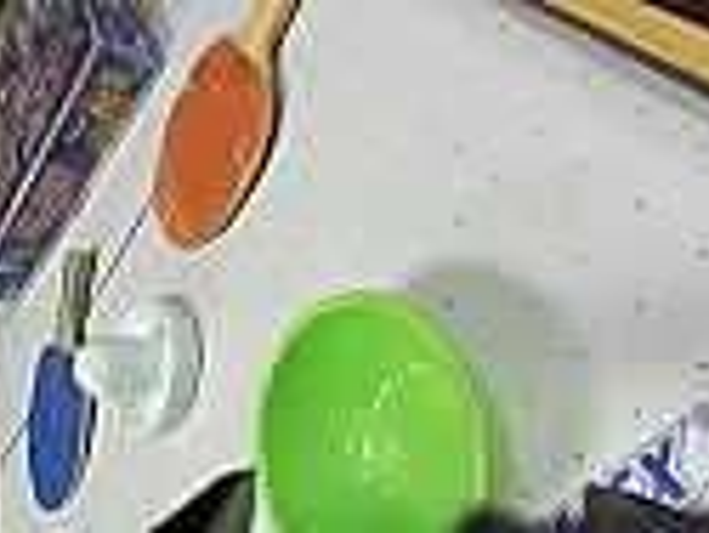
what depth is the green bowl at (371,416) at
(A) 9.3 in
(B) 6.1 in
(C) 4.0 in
A
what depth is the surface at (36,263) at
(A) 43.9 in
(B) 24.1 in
B
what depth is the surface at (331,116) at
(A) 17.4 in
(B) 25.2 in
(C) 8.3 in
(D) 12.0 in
D
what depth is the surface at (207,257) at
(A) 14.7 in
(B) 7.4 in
A
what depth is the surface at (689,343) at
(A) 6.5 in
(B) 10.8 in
A
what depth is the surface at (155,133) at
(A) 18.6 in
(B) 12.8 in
A
